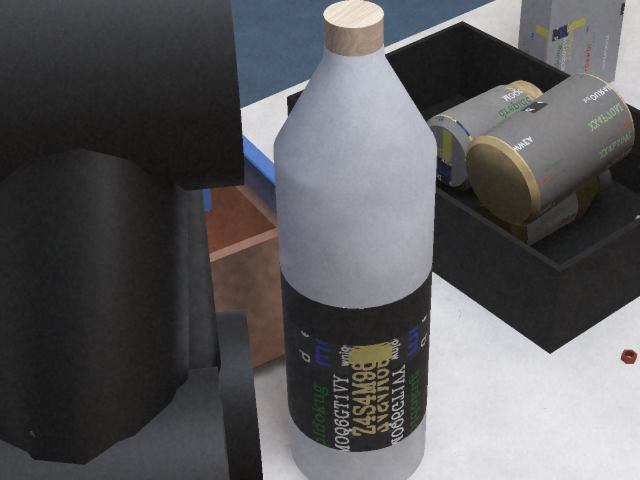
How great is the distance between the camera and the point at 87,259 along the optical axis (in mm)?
348

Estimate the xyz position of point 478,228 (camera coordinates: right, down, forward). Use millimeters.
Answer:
(113, -8, 864)

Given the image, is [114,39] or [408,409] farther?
[408,409]

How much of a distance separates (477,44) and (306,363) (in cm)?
47.5

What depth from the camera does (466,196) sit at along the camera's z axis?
1.005 meters

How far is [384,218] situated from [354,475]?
7.74 inches

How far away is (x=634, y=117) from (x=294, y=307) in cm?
41.0

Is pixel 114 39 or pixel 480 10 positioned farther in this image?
pixel 480 10

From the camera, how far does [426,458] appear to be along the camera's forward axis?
78.3 centimetres

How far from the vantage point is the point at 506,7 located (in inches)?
50.22

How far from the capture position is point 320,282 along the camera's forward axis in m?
0.660

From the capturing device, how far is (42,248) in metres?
0.347

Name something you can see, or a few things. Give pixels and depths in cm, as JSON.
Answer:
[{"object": "bottle", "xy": [356, 258], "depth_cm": 64.4}]

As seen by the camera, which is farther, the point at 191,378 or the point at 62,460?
the point at 191,378

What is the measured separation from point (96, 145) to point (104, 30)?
33 millimetres

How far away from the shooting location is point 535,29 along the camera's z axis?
1.075 m

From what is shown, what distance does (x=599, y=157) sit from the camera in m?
0.881

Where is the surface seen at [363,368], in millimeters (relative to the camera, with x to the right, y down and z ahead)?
(25, 73, 693)
